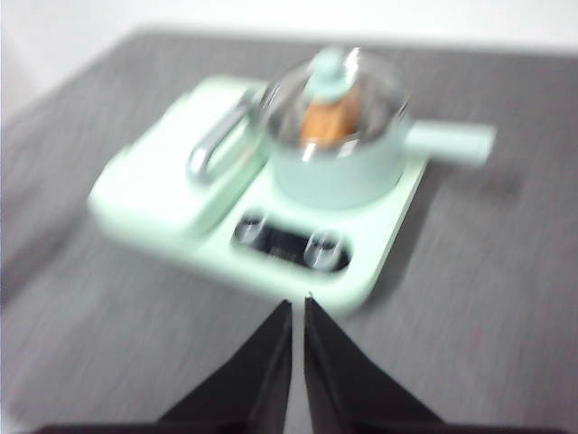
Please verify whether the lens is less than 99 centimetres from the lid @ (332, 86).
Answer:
yes
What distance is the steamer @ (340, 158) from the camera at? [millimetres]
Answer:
I'd estimate 381 millimetres.
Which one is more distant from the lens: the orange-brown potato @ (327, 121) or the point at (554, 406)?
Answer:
The orange-brown potato @ (327, 121) sits farther back.
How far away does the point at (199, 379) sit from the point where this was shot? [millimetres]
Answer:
I'd say 397 millimetres.
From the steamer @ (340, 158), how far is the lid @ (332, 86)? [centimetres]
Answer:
Best guess: 7.5 centimetres.
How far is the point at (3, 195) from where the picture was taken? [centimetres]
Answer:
66.3 centimetres.
